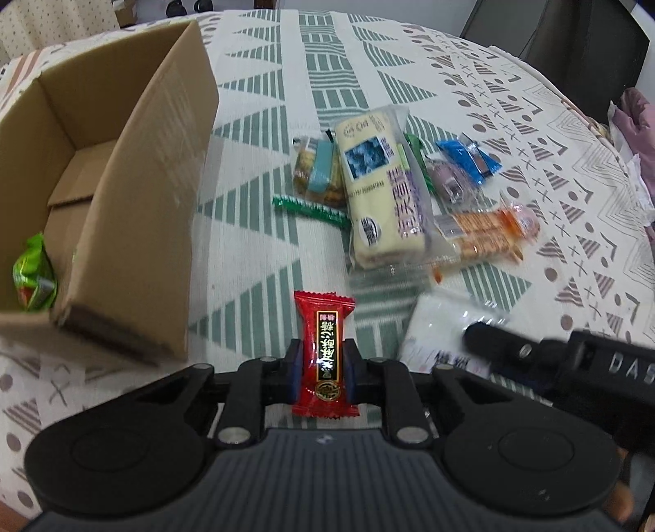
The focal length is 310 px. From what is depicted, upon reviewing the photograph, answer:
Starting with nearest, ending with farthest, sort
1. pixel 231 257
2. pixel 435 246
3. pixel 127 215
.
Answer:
pixel 127 215
pixel 435 246
pixel 231 257

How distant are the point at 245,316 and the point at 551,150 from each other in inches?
16.24

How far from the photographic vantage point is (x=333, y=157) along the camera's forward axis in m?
0.196

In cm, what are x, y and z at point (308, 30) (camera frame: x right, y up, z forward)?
(-2.1, 34.8, 33.2)

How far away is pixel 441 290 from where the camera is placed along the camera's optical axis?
17.7cm

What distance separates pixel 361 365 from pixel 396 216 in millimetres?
82

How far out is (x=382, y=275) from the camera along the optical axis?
0.185 meters

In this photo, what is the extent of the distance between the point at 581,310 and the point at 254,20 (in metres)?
0.550

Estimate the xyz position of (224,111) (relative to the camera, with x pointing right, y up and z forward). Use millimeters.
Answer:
(-87, 144, 233)

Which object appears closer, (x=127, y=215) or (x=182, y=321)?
(x=127, y=215)

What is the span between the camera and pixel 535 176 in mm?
269

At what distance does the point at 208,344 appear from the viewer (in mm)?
153

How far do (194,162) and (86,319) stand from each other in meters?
0.114

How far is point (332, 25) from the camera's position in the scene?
0.347 meters

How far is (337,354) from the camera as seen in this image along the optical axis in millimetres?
136

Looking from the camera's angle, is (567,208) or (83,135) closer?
(83,135)

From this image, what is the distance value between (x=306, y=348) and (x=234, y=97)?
0.782 ft

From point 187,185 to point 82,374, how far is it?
12.6cm

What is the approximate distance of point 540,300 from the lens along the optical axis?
0.197 meters

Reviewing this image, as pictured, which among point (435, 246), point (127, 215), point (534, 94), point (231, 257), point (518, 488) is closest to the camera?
point (518, 488)

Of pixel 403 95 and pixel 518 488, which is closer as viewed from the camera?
pixel 518 488

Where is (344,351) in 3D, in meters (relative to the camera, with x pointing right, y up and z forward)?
(0.009, -0.034, 0.128)

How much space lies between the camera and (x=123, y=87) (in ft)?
0.512
